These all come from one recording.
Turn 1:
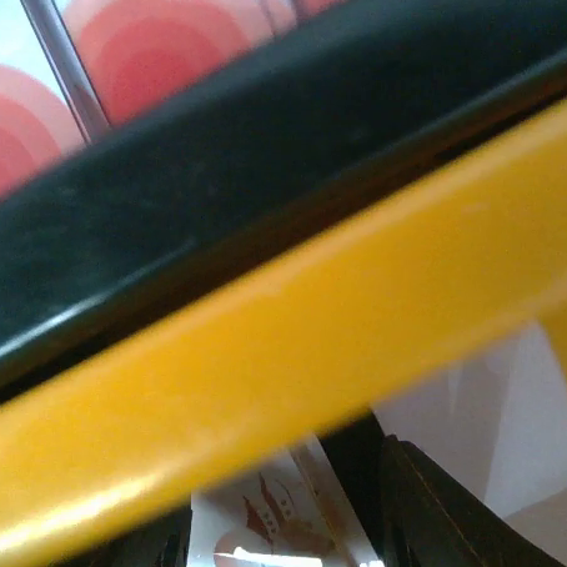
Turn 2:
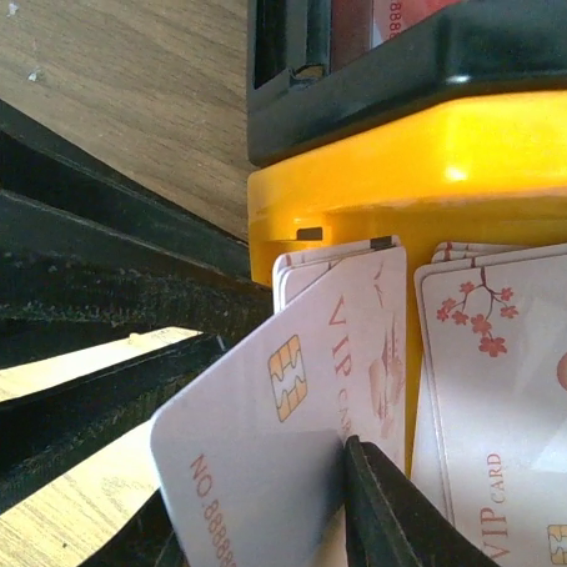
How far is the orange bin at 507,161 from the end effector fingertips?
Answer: 0.069 m.
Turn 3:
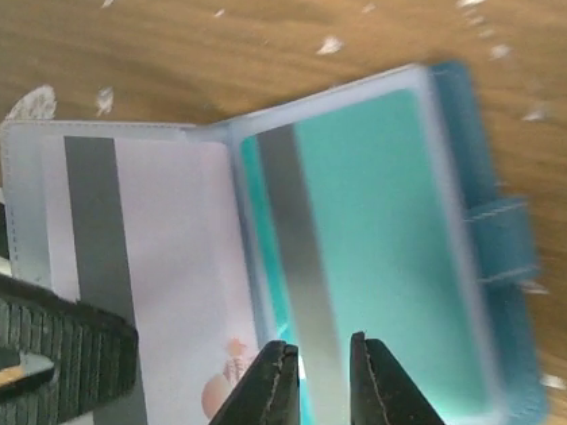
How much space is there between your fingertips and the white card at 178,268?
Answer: 0.053 m.
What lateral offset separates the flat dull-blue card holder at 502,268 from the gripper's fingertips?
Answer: 0.046 m right.
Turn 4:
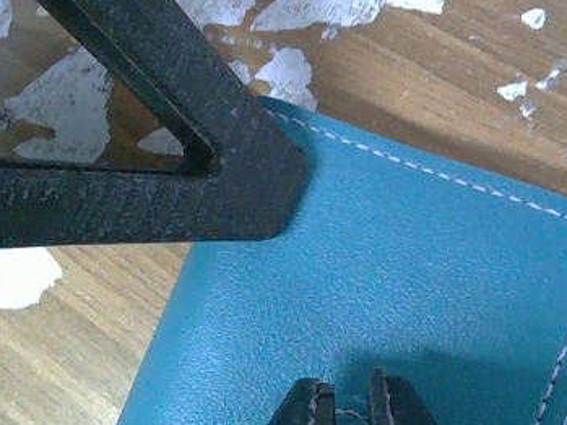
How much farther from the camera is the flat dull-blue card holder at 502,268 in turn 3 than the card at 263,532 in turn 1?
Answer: 0.030 m.
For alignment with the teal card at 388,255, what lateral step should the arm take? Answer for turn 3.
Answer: 0.017 m right.
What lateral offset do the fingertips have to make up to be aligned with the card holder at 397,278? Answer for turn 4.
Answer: 0.007 m right.
